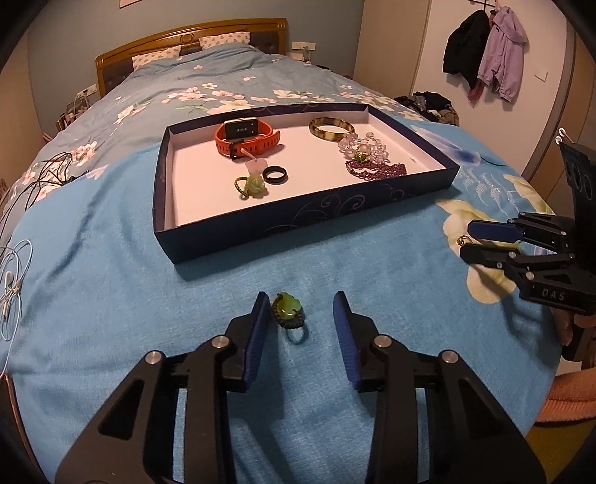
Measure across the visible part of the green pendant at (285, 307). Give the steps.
Physical size ≈ 1.4 cm
Endpoints: (280, 317), (293, 296)
Apparent size = √((293 - 280)² + (317 - 296)²) = 25 px
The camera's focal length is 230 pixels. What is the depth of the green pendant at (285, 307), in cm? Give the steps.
Distance from the camera = focal length × physical size / apparent size = 230 × 1.4 / 25 = 12.9 cm
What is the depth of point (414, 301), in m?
0.136
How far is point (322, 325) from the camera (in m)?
0.123
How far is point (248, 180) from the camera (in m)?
0.182
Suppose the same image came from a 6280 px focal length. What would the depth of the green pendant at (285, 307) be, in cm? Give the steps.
Distance from the camera = focal length × physical size / apparent size = 6280 × 1.4 / 25 = 351.7 cm
